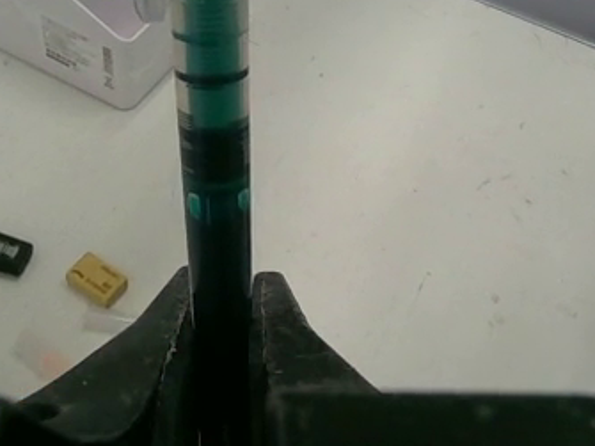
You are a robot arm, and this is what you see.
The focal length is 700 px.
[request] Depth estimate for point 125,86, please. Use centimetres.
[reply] 50.9 centimetres or so.
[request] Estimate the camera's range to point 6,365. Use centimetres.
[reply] About 39.8 centimetres from the camera.
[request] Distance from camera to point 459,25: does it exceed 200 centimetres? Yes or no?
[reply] no
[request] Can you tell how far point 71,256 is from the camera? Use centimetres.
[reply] The camera is 44.8 centimetres from point 71,256.
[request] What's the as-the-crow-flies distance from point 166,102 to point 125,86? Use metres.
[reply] It comes to 0.043 metres.
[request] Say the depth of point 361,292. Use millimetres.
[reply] Point 361,292 sits about 473 millimetres away.
